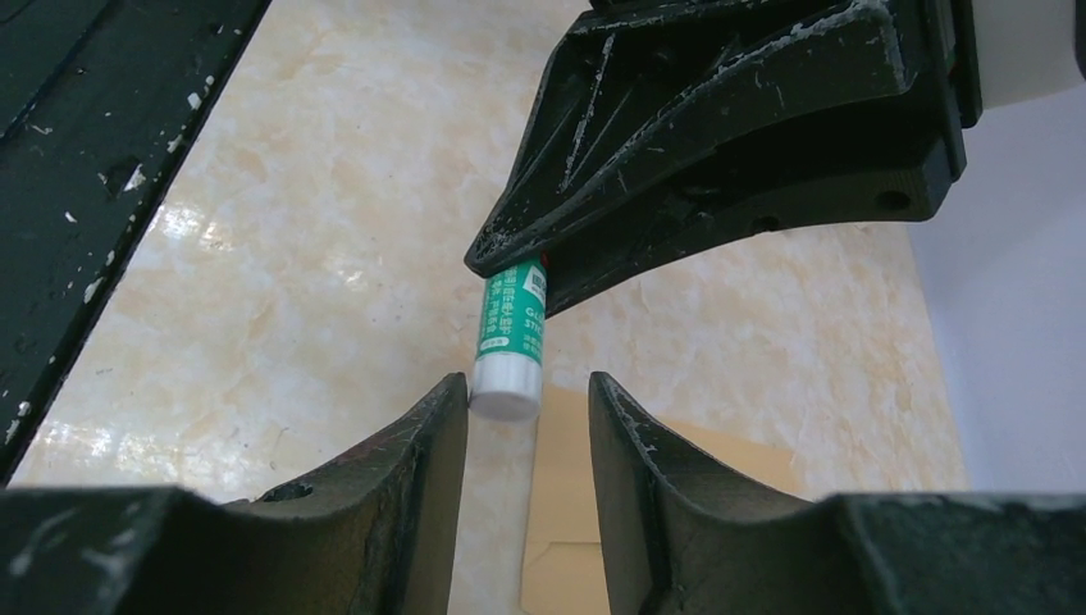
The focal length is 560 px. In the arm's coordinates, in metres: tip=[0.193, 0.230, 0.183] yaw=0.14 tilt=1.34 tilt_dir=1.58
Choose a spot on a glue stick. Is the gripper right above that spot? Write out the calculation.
Glue stick: at (507, 383)
Spot straight below the gripper: (528, 387)
Offset right in the picture ≈ -0.007 m
Offset up in the picture ≈ -0.001 m
Picture right, in the arm's axes = (cos(yaw), sin(yaw)) = (cos(0.14), sin(0.14)) = (0.990, 0.140)
Picture up, in the arm's axes = (-sin(yaw), cos(yaw)) = (-0.140, 0.990)
Move = offset right · picture right + offset up · picture up = -0.007 · (0.990, 0.140) + (-0.001) · (-0.140, 0.990) = (-0.007, -0.002) m
Target = tip + move = (0.193, 0.230) + (-0.007, -0.002) = (0.186, 0.228) m
Distance to move = √((-0.007)² + (-0.002)²) = 0.007 m
Lined up (within 0.02 m)? 0.007 < 0.02, so yes
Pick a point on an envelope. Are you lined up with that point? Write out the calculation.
Envelope: at (564, 586)
Spot straight below the gripper: (528, 387)
Offset right in the picture ≈ 0.113 m
Offset up in the picture ≈ -0.053 m
Picture right, in the arm's axes = (cos(yaw), sin(yaw)) = (cos(0.14), sin(0.14)) = (0.990, 0.140)
Picture up, in the arm's axes = (-sin(yaw), cos(yaw)) = (-0.140, 0.990)
Move = offset right · picture right + offset up · picture up = 0.113 · (0.990, 0.140) + (-0.053) · (-0.140, 0.990) = (0.119, -0.037) m
Target = tip + move = (0.193, 0.230) + (0.119, -0.037) = (0.312, 0.193) m
Distance to move = √(0.119² + (-0.037)²) = 0.125 m
Lined up (within 0.02 m)? 0.125 ≥ 0.02, so no
